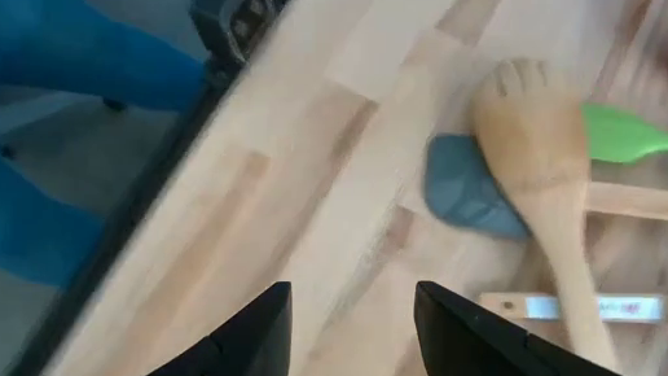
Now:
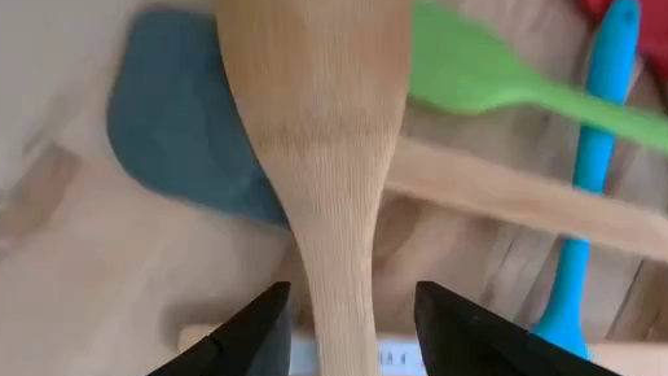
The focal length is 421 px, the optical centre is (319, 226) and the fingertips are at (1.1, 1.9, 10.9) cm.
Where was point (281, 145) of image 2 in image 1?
[523, 193]
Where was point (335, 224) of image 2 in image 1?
[559, 232]
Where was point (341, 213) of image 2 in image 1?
[561, 226]
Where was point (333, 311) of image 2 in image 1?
[565, 281]
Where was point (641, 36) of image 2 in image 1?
out of view
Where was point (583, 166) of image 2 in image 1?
out of view
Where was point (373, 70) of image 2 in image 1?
[567, 147]
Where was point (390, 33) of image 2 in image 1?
[575, 129]
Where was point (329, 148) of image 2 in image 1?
[549, 192]
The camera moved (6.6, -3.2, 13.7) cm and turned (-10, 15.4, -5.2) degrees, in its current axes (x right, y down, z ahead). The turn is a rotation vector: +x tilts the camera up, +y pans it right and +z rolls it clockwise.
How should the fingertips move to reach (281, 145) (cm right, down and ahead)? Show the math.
In image 1: (523, 193)
Lens distortion: small
Without the rotation = (523, 193) rotated by (10, -15.4, 5.2) degrees = (405, 136)
Shift in x = 405 − 281 = 124 px
Pixels from centre = 405 − 319 = 86 px
Depth = (focal length × move right − pixels from centre × move ahead) / shift = (421 × 6.6 − 86 × 13.7) / 124 = (2778.6 − 1178.2) / 124 = 1600.4 / 124 = 12.9 cm
Right of the camera = (x − centre x) × depth / focal length = (281 − 319) × 12.9 / 421 = -1.2 cm
Down from the camera = (y − centre y) × depth / focal length = (145 − 226) × 12.9 / 421 = -2.5 cm
From the fingertips = (right, down, depth) − fingertips = (-1.2, -2.5, 12.9) − (1.1, 1.9, 10.9) = (-2.3, -4.4, 2.0) cm
If I closed now, would that point be between the fingertips? no
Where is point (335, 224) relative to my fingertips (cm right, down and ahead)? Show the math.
In image 1: (559, 232)
Lens distortion: small
Without the rotation = (559, 232) rotated by (10, -15.4, 5.2) degrees = (429, 176)
Shift in x = 429 − 335 = 94 px
Pixels from centre = 429 − 319 = 110 px
Depth = (focal length × move right − pixels from centre × move ahead) / shift = (421 × 6.6 − 110 × 13.7) / 94 = (2778.6 − 1507) / 94 = 1271.6 / 94 = 13.5 cm
Right of the camera = (x − centre x) × depth / focal length = (335 − 319) × 13.5 / 421 = 0.5 cm
Down from the camera = (y − centre y) × depth / focal length = (224 − 226) × 13.5 / 421 = -0.1 cm
From the fingertips = (right, down, depth) − fingertips = (0.5, -0.1, 13.5) − (1.1, 1.9, 10.9) = (-0.6, -2.0, 2.6) cm
If I closed now, would that point be between the fingertips? no
